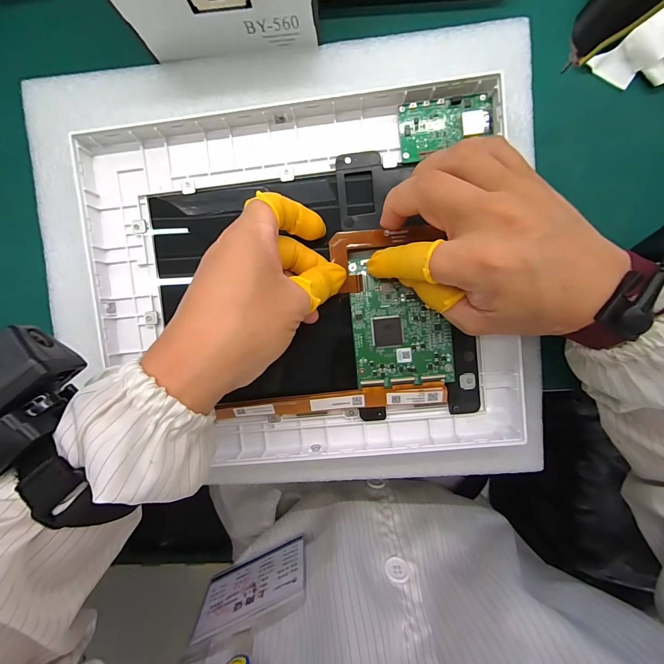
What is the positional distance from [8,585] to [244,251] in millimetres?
173

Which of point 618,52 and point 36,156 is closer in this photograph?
point 618,52

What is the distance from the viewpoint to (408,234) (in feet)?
0.773

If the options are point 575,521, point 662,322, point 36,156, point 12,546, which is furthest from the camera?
point 575,521

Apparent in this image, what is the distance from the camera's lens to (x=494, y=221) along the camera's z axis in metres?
0.165

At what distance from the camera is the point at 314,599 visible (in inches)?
9.69

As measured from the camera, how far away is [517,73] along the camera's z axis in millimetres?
233

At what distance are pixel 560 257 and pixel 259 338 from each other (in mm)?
157

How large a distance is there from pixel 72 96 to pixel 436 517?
476 mm

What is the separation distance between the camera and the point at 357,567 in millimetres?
256

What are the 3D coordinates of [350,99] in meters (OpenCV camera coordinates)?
(0.013, -0.161, 0.229)

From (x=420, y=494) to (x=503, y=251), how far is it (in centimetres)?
28.8

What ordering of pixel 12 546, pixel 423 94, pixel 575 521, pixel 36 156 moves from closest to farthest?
pixel 12 546
pixel 423 94
pixel 36 156
pixel 575 521

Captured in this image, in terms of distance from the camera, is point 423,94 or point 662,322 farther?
point 423,94

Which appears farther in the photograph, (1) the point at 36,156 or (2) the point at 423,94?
(1) the point at 36,156

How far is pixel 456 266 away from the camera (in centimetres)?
17.4

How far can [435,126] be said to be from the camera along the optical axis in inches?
9.20

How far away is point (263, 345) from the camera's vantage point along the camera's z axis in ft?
0.560

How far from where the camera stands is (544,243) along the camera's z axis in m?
0.166

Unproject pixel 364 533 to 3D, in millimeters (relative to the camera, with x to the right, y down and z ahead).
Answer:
(29, 176, 290)

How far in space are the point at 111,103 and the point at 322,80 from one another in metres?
0.162

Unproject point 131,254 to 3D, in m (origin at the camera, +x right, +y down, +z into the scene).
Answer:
(-0.156, -0.060, 0.258)

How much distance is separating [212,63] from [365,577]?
0.405 meters
